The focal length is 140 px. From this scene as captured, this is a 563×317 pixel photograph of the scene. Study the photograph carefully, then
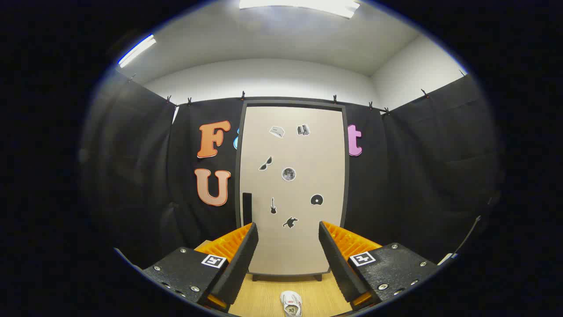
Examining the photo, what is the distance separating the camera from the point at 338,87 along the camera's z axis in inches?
54.75

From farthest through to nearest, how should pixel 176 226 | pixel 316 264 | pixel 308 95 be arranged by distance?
pixel 308 95 > pixel 176 226 > pixel 316 264

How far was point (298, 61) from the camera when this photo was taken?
140.2cm

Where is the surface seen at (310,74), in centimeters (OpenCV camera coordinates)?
(29.7, -123.8, 138.9)

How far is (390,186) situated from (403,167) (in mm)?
233

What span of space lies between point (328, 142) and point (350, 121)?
2.983ft

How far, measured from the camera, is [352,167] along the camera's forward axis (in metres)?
1.081

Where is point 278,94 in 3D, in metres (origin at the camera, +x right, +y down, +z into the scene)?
(-0.073, -0.806, 1.294)

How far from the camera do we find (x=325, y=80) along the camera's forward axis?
4.567 feet

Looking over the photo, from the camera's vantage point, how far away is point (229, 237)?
0.106m

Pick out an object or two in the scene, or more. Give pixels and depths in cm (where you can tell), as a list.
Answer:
- shoe cabinet (292,189): 41.9 cm
- small white shoe (291,304)
- black handle (246,207): 39.9 cm
- wooden floor (259,299)

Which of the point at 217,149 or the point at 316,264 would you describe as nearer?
the point at 316,264

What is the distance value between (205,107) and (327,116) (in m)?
1.111

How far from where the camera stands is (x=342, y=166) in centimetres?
43.0

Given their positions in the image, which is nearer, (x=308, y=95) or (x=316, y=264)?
(x=316, y=264)

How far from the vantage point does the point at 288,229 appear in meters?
0.407

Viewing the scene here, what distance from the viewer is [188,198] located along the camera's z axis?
935 millimetres

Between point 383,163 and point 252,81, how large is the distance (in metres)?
1.621
